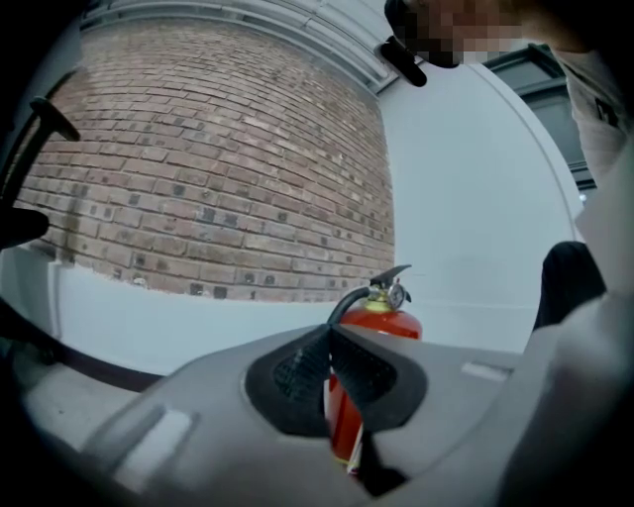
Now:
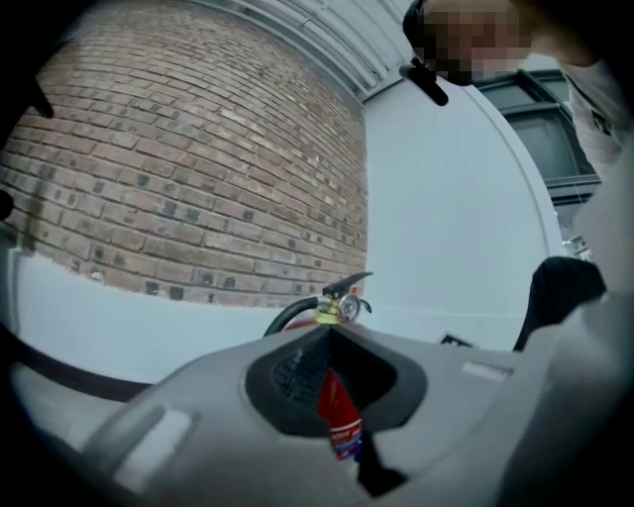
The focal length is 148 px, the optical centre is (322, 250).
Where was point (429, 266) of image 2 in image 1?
[458, 258]
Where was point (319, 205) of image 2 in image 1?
[346, 202]
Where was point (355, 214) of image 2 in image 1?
[381, 208]
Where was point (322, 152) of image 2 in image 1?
[344, 149]
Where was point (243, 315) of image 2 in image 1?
[282, 310]
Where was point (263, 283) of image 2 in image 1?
[299, 280]
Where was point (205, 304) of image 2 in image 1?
[247, 301]
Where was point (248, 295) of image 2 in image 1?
[286, 291]
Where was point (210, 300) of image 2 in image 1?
[252, 297]
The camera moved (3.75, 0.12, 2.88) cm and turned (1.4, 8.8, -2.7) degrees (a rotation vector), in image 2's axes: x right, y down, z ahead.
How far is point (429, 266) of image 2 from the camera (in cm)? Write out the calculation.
In image 1: (458, 258)
Lens distortion: too large to triangulate
Estimated depth ≈ 69.9 cm
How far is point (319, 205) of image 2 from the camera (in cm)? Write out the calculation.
In image 1: (346, 202)
Lens distortion: small
With the camera's turn undone = (346, 202) rotated by (-1.4, -8.8, 2.7) degrees = (325, 207)
Disparity in x = 325 − 319 = 6 px, too small to triangulate
Estimated depth ≈ 74.0 cm
